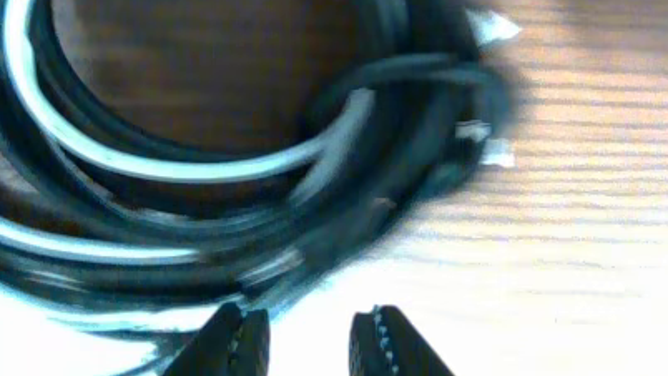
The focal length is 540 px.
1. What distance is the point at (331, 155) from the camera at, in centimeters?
It's about 12.2 centimeters away.
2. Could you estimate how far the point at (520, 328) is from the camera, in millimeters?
I'd say 154 millimeters.
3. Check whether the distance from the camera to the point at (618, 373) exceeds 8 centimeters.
Yep
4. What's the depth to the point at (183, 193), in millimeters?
Its depth is about 120 millimeters.
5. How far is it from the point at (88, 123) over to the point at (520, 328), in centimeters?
It's about 12.3 centimeters.
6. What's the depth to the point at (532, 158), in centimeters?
Depth: 14.2 centimeters.
